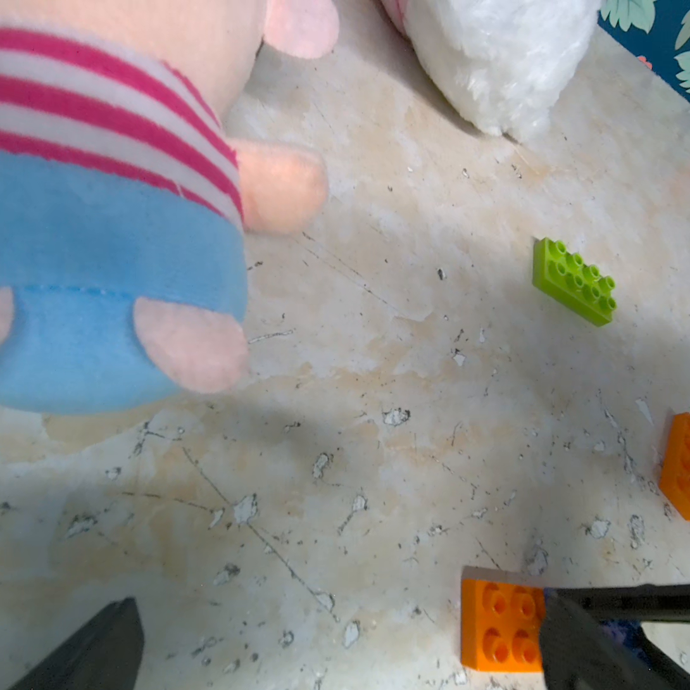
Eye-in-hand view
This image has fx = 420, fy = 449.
### alignment move for the green brick at (568, 280) in cm?
right by 14.2 centimeters, up by 2.0 centimeters

### Is the green brick at (568, 280) beyond where the jaws end up after a 14 centimeters advance along their pointing direction?
yes

### What's the straight-line gap from fingertip to the orange brick at (687, 481) in cm?
27.7 centimeters

